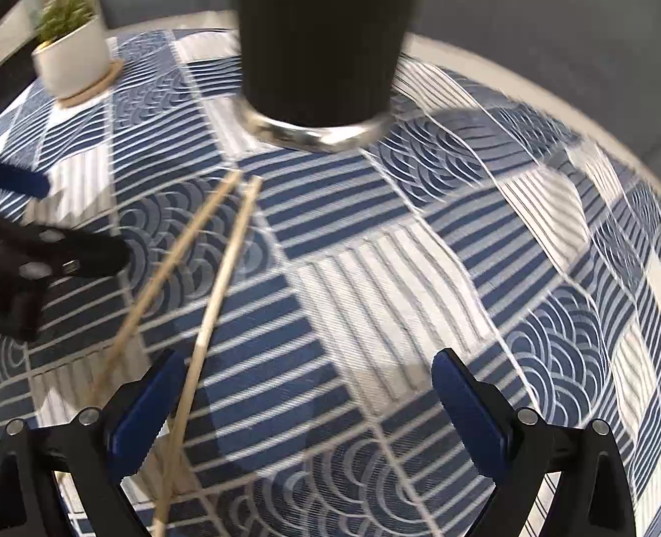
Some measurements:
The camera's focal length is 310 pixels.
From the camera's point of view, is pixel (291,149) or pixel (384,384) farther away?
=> pixel (291,149)
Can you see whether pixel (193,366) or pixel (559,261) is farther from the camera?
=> pixel (559,261)
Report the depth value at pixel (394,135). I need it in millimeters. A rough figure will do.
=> 183
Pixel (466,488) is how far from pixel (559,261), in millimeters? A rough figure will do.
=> 142
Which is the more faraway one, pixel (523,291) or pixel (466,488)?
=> pixel (523,291)
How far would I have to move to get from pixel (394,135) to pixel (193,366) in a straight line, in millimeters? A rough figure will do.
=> 174
